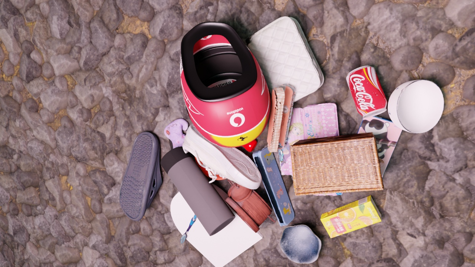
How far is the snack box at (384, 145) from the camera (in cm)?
80.2
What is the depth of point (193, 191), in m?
0.872
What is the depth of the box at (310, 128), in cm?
86.0
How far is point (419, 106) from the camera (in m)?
0.701
